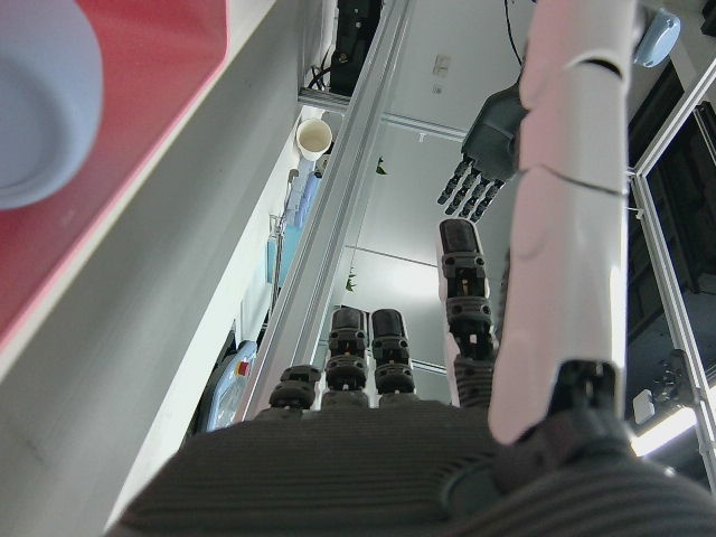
Who is nearer to the camera, pixel (292, 378) or pixel (507, 389)? Return JSON. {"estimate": "pixel (507, 389)"}
Need the farther of pixel (16, 406) and pixel (678, 486) from the camera. Return JSON. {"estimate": "pixel (16, 406)"}
What's the depth to pixel (204, 476), in millimetres? Return JSON. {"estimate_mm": 89}
What's the z-distance of pixel (272, 83) from the camera, in millimetres? Return JSON. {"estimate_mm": 863}
How far from the camera would you say pixel (602, 54) is, in millimetres? Return JSON. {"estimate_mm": 135}
If I drew a straight line from pixel (678, 486) to pixel (204, 476), how long would it be, in millimetres? Return JSON. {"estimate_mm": 73}
